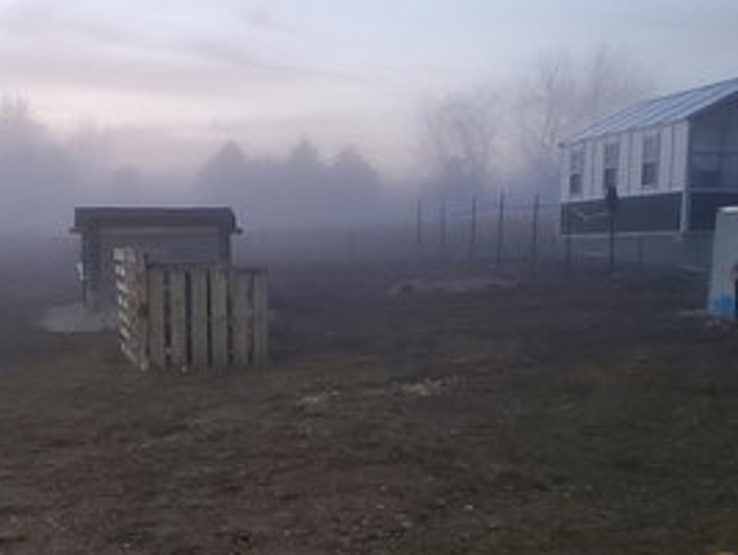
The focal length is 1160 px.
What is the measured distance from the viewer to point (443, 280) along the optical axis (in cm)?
2833

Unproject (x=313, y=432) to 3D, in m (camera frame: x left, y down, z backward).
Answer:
(0.53, 1.48, -10.96)

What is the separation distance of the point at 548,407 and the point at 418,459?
2858 millimetres

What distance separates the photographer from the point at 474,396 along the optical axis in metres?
12.9

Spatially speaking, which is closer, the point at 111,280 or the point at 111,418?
the point at 111,418

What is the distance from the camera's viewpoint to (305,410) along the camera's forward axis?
39.5ft

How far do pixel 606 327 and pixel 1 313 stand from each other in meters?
12.1

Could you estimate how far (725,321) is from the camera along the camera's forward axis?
18.7 m

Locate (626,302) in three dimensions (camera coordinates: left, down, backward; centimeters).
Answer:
(-484, 53, -2313)

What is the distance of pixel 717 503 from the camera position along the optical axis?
8771 mm

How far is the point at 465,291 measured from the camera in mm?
26189

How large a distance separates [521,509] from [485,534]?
0.72m

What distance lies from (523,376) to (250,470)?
5.48 meters

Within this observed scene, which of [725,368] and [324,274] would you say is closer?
[725,368]

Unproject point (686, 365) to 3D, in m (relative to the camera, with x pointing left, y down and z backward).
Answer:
(-3.80, 1.11, -14.68)

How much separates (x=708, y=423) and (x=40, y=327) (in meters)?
12.9

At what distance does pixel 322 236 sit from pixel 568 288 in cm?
4563

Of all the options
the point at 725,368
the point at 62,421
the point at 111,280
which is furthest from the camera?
the point at 111,280

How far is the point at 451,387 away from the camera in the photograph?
13.4 m

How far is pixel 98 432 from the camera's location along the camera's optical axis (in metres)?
11.1

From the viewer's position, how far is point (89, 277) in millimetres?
21782

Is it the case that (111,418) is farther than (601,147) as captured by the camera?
No

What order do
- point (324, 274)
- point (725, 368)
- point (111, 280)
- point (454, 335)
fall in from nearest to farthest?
point (725, 368) → point (454, 335) → point (111, 280) → point (324, 274)
